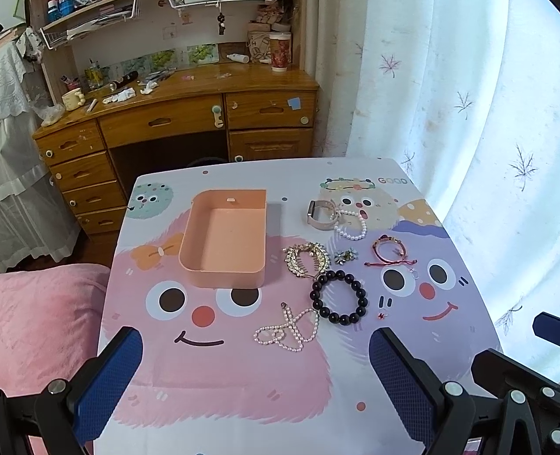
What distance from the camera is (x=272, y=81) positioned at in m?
0.902

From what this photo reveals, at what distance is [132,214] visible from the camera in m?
0.493

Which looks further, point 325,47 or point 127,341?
point 325,47

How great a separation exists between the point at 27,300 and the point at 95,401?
0.713 m

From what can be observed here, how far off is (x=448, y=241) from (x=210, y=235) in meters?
0.473

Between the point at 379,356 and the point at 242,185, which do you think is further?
the point at 242,185

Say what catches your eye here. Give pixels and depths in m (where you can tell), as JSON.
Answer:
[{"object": "watch", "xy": [320, 214], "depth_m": 0.509}, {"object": "cartoon-print table", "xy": [254, 394], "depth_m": 0.288}, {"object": "gold leaf bracelet", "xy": [306, 259]}, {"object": "tiny ring", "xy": [381, 315]}, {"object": "empty peach tray", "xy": [225, 241], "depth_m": 0.452}, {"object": "wooden desk", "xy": [175, 114], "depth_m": 0.867}]

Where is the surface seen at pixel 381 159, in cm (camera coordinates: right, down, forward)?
(27.3, -18.3, 67.0)

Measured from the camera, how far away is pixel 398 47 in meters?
0.498

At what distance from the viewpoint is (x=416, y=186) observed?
605mm

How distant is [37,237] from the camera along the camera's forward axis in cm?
95.2

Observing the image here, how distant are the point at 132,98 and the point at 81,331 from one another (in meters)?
0.810

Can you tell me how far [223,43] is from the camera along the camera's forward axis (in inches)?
43.96

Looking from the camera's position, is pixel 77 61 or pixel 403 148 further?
pixel 77 61

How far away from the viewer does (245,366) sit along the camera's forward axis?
0.313 meters

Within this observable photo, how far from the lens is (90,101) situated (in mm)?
860

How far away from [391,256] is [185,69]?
1208 mm

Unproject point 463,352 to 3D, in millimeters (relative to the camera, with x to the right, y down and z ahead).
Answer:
(304, 188, 326)
